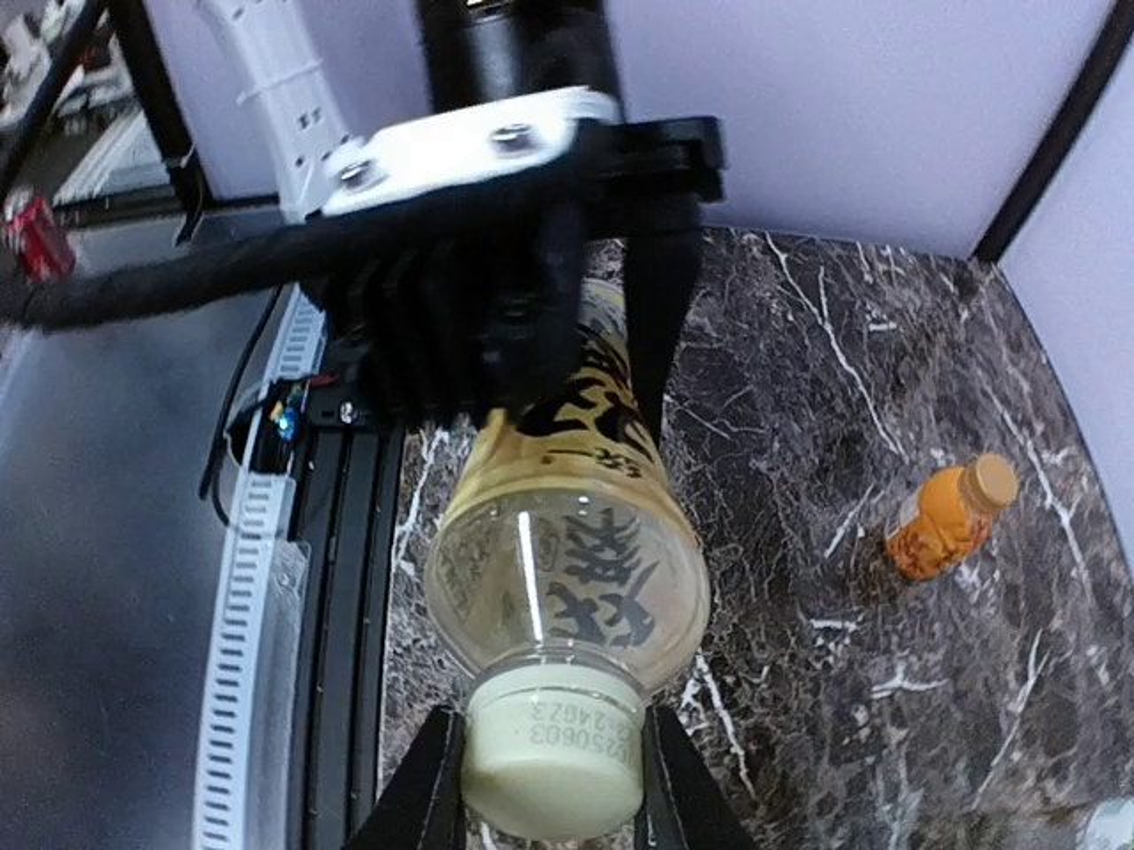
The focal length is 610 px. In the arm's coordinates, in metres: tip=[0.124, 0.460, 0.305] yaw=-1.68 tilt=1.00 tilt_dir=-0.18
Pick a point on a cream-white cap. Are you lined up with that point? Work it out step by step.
Cream-white cap: at (553, 748)
Going straight down, the gripper lands at: (552, 734)
Error right in the picture ≈ -0.001 m
Error up in the picture ≈ -0.002 m
Picture right, in the arm's axes = (cos(yaw), sin(yaw)) = (cos(-1.68), sin(-1.68)) = (-0.109, -0.994)
Picture up, in the arm's axes = (-sin(yaw), cos(yaw)) = (0.994, -0.109)
Move = error right * picture right + error up * picture up = -0.001 * (-0.109, -0.994) + (-0.002) * (0.994, -0.109) = (-0.002, 0.001) m
Goal = tip + move = (0.124, 0.460) + (-0.002, 0.001) = (0.122, 0.461) m
Distance to move = sqrt((-0.002)^2 + 0.001^2) = 0.002 m
Lined up (within 0.02 m)? 0.002 < 0.02, so yes
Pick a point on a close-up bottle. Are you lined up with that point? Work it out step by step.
Close-up bottle: at (569, 579)
Going straight down, the gripper lands at: (552, 734)
Error right in the picture ≈ 0.003 m
Error up in the picture ≈ 0.028 m
Picture right, in the arm's axes = (cos(yaw), sin(yaw)) = (cos(-1.68), sin(-1.68)) = (-0.109, -0.994)
Picture up, in the arm's axes = (-sin(yaw), cos(yaw)) = (0.994, -0.109)
Move = error right * picture right + error up * picture up = 0.003 * (-0.109, -0.994) + 0.028 * (0.994, -0.109) = (0.028, -0.006) m
Goal = tip + move = (0.124, 0.460) + (0.028, -0.006) = (0.152, 0.454) m
Distance to move = sqrt(0.028^2 + (-0.006)^2) = 0.029 m
Lined up (within 0.02 m)? 0.029 >= 0.02, so no
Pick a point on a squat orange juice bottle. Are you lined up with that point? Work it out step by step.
Squat orange juice bottle: at (943, 526)
Going straight down, the gripper lands at: (552, 734)
Error right in the picture ≈ 0.293 m
Error up in the picture ≈ 0.123 m
Picture right, in the arm's axes = (cos(yaw), sin(yaw)) = (cos(-1.68), sin(-1.68)) = (-0.109, -0.994)
Picture up, in the arm's axes = (-sin(yaw), cos(yaw)) = (0.994, -0.109)
Move = error right * picture right + error up * picture up = 0.293 * (-0.109, -0.994) + 0.123 * (0.994, -0.109) = (0.090, -0.305) m
Goal = tip + move = (0.124, 0.460) + (0.090, -0.305) = (0.214, 0.155) m
Distance to move = sqrt(0.090^2 + (-0.305)^2) = 0.318 m
Lined up (within 0.02 m)? 0.318 >= 0.02, so no
